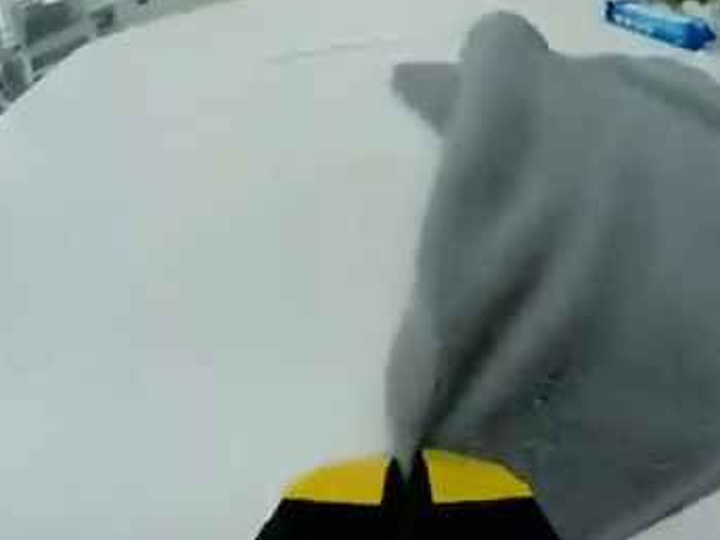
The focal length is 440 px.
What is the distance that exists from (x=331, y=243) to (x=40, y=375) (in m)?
0.148

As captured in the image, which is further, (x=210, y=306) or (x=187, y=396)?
(x=210, y=306)

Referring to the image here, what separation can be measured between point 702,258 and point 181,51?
615 mm

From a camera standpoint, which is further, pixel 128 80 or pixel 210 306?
pixel 128 80

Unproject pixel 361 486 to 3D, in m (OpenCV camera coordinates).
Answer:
(-0.001, 0.048, 0.091)

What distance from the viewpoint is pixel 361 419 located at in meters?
0.134

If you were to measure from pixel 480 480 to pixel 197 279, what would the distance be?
0.146 m

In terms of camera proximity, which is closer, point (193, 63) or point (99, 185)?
point (99, 185)

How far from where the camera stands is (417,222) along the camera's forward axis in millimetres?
200

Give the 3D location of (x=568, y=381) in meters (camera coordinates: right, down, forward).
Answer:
(0.063, 0.034, 0.122)

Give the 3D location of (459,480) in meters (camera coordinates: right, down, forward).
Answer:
(0.022, 0.048, 0.091)

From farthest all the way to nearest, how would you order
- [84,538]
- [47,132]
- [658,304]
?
1. [47,132]
2. [658,304]
3. [84,538]

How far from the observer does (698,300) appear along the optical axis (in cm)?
12.6

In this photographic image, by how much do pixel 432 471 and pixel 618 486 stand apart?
0.189 feet

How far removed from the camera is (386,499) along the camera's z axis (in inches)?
3.41

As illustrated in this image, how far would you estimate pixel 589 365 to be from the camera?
0.405 feet

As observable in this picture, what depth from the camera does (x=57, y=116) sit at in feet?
1.372

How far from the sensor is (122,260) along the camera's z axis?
0.671 ft

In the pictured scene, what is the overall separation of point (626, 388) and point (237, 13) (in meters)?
0.798

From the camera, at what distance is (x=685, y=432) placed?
0.334ft

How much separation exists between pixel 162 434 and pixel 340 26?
511 millimetres

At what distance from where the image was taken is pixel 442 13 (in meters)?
0.525

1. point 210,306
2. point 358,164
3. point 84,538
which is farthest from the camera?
point 358,164
